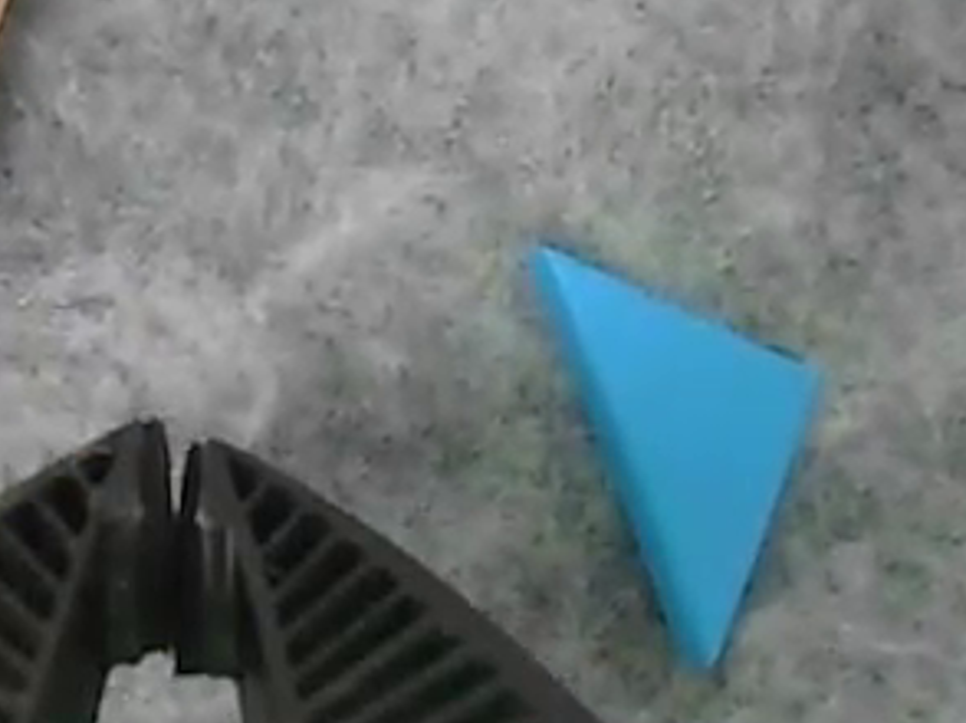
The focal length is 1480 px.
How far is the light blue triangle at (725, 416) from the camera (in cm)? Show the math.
Actual size ≈ 2.5 cm
Opposite edges: (606, 464), (820, 379)
Size in pixels = √((820 − 606)² + (464 − 379)²) = 230 px
Distance from the camera = focal length × actual size / size in pixels = 1480 × 2.5 / 230 = 16.1 cm
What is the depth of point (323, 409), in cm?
16.0
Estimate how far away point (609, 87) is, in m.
0.170
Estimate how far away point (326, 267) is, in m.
0.162
